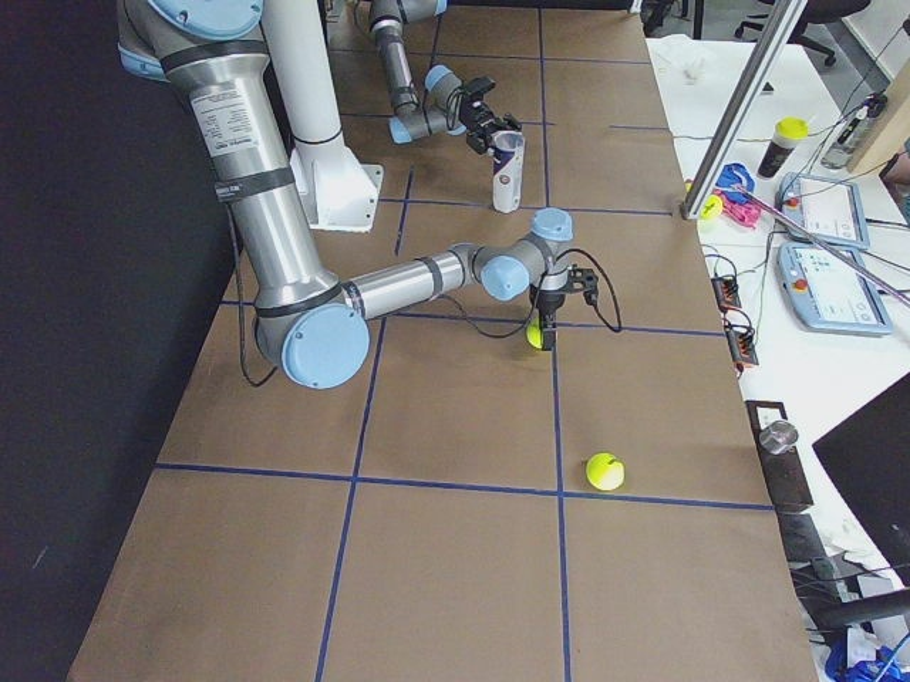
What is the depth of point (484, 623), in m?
0.88
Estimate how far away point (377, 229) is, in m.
1.42
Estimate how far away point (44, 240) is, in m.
0.81
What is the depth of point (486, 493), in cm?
100.7
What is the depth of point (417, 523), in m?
0.98
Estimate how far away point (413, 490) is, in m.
1.01
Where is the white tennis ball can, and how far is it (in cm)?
(508, 144), 133.2 cm
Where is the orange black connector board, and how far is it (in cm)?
(740, 333), 130.2 cm
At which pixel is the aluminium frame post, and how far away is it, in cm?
(778, 39), 103.3 cm
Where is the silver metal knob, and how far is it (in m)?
(777, 438), 1.080 m
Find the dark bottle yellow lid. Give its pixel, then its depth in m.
(788, 130), 1.561 m
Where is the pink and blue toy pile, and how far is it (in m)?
(740, 201), 1.609 m
